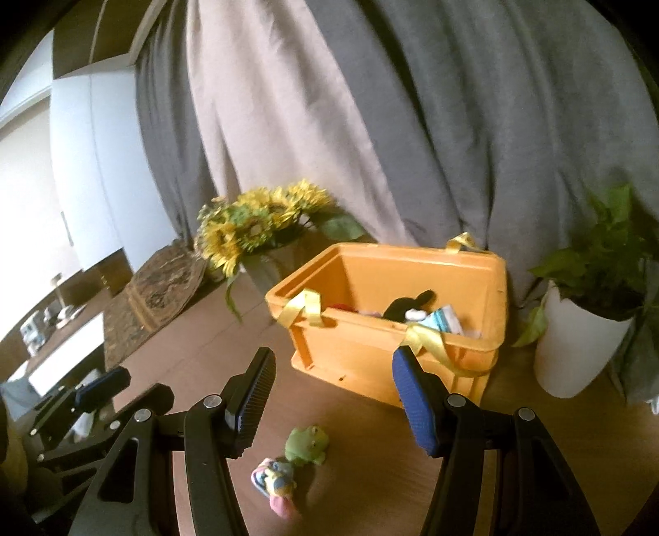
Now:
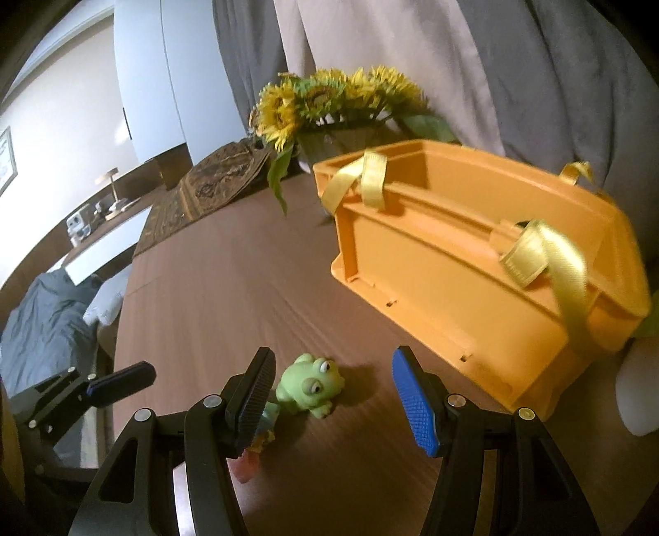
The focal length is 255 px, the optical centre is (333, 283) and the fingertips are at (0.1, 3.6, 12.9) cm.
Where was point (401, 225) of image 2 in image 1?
[336, 332]
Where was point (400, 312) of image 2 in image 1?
[350, 382]
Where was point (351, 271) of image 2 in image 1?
[308, 362]
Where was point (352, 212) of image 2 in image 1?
[301, 327]
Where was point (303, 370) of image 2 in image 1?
[300, 437]
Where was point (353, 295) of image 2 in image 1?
[313, 378]
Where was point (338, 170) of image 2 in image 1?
[287, 302]
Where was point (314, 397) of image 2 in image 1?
[314, 451]
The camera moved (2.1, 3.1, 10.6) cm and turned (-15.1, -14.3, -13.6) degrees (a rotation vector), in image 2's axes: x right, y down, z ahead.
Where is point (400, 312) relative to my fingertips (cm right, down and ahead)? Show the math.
Same point in image 1: (350, 382)
Lens distortion: too large to triangulate
Depth ≈ 24.1 cm
Right of the camera ≈ 6.6 cm
Down from the camera ≈ 2.8 cm
From the fingertips = (right, down, depth) - fingertips = (6.6, 2.8, 24.1) - (0.1, 3.6, 12.9) = (6.5, -0.8, 11.2) cm
Would closing now pinch that exact spot? no
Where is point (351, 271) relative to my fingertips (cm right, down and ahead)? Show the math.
Same point in image 1: (308, 362)
Lens distortion: too large to triangulate
Depth ≈ 28.4 cm
Right of the camera = (x - centre x) · depth / focal length = (351 - 333) · 28.4 / 255 = 2.0 cm
Down from the camera = (y - centre y) · depth / focal length = (271 - 283) · 28.4 / 255 = -1.3 cm
From the fingertips = (right, down, depth) - fingertips = (2.0, -1.3, 28.4) - (0.1, 3.6, 12.9) = (1.9, -4.9, 15.5) cm
Would closing now pinch that exact spot? no
